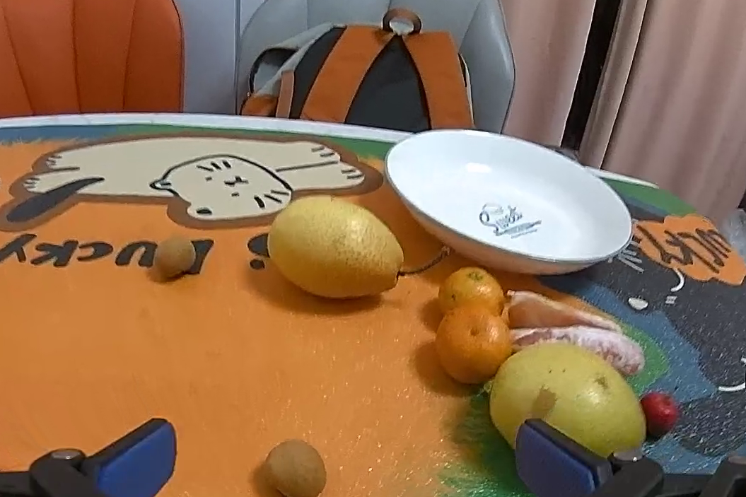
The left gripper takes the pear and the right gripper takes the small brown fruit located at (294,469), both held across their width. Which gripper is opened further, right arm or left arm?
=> left arm
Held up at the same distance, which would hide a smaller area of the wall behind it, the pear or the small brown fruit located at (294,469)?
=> the small brown fruit
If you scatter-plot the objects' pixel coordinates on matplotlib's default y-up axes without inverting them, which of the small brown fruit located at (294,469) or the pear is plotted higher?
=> the small brown fruit
